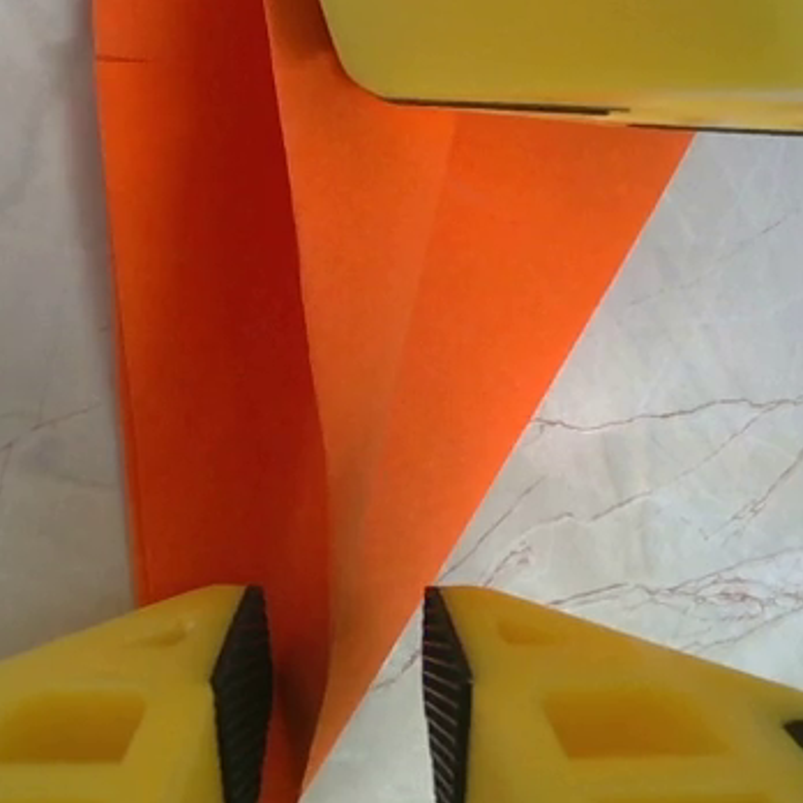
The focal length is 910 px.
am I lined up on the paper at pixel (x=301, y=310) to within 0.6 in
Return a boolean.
False
